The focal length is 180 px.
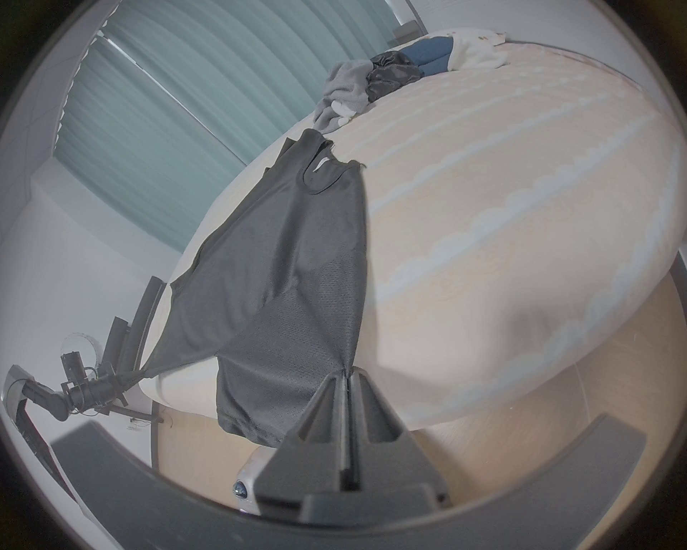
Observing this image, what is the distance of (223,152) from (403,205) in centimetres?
189.7

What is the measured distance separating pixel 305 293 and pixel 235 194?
28.98 inches

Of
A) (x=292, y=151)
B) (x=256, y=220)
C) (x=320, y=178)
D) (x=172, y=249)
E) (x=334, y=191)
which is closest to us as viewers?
(x=334, y=191)

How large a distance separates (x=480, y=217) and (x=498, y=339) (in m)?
0.072

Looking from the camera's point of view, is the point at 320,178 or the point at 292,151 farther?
the point at 292,151

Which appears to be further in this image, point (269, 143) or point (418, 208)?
point (269, 143)

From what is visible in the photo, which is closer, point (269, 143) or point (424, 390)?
point (424, 390)

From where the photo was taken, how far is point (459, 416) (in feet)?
0.233

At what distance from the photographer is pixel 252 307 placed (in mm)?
178

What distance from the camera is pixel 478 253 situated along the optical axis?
88 millimetres

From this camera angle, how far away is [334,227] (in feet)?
0.532

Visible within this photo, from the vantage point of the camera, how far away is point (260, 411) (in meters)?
0.116

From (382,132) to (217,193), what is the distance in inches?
79.30

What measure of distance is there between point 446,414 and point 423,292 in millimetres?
67

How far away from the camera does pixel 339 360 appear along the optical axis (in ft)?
0.336

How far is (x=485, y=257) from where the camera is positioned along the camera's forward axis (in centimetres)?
8.5

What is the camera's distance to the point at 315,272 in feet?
0.472

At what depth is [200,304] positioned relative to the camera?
10.33 inches

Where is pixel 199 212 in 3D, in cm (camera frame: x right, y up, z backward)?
(-162.3, 70.5, -170.6)

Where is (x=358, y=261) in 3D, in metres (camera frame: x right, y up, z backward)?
(0.011, 0.010, -0.126)

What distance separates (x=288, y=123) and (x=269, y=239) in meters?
1.589

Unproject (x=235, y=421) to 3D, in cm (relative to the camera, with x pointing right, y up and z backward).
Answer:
(-9.6, -13.1, -12.5)

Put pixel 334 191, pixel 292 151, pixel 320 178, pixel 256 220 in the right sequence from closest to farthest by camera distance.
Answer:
pixel 334 191
pixel 320 178
pixel 256 220
pixel 292 151
